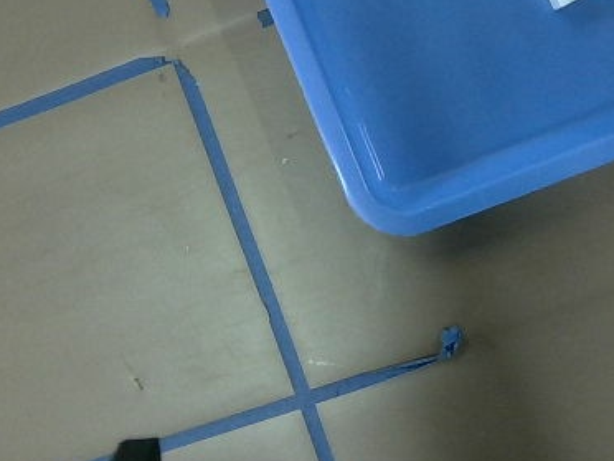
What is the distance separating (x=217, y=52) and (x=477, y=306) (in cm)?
23.1

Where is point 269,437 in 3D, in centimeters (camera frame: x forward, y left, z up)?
(52.1, 2.4, -13.6)

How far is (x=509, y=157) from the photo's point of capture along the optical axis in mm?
462

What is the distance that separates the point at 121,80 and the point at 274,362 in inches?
8.17

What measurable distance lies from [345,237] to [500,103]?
0.129 m

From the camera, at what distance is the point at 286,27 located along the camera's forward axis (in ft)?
1.437

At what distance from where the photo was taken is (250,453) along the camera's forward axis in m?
0.525

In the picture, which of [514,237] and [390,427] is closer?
[514,237]

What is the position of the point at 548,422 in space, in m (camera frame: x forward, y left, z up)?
(0.500, -0.156, -0.123)

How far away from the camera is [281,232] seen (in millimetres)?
494

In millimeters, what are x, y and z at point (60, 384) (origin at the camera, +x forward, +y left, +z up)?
(529, 164, -102)

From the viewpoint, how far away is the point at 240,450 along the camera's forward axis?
0.525m

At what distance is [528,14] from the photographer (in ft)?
1.483

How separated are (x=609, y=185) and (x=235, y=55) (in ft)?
0.812

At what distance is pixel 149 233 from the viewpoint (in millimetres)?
504

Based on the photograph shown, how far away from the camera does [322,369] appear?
509mm

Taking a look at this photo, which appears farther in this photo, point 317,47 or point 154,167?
point 154,167

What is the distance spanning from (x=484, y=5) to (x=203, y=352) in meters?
0.285

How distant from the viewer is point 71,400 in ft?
1.740

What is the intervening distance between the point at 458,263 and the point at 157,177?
0.200 m
